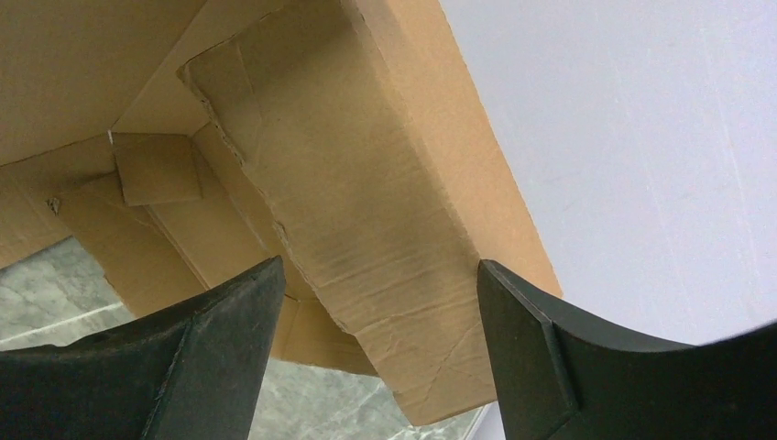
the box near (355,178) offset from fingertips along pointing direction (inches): 0.9
